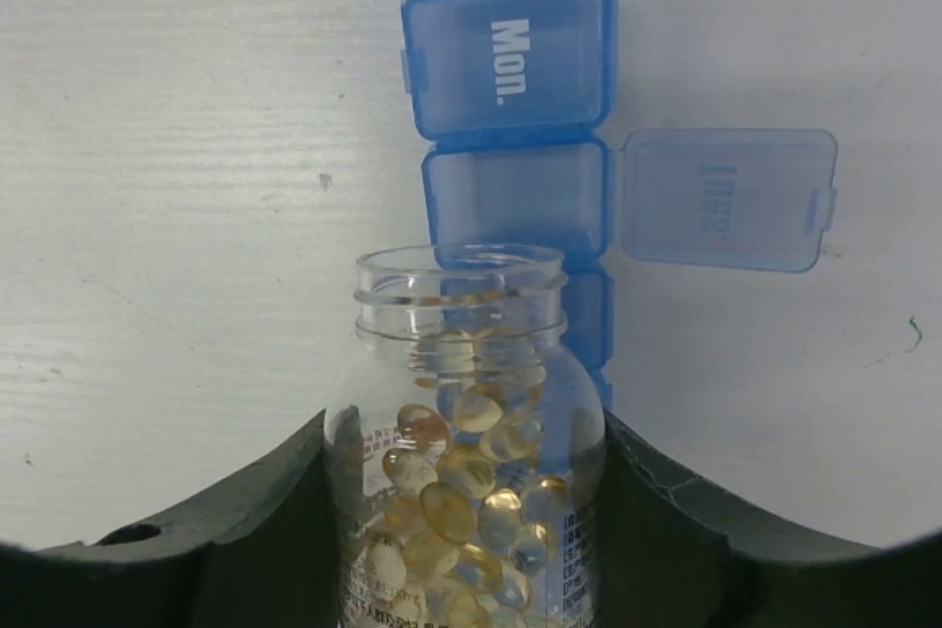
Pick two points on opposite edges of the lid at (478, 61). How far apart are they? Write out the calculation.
Actual size ≈ 4.0 cm
Endpoints: (403, 68), (616, 49)
Size in the image = √((616 - 403)² + (68 - 49)²) = 214 px
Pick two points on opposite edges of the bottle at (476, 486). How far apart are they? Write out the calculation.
Actual size ≈ 4.5 cm
Endpoints: (330, 486), (596, 486)
Size in the image = 596 - 330 = 266 px
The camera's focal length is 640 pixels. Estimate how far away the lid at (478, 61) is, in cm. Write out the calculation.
Distance = focal length × actual size / size in the image = 640 × 4.0 / 214 = 12.0 cm
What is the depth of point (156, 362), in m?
0.181
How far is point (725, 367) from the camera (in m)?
0.175
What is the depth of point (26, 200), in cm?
15.9
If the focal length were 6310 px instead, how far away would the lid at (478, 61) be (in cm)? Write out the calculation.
Distance = focal length × actual size / size in the image = 6310 × 4.0 / 214 = 117.9 cm
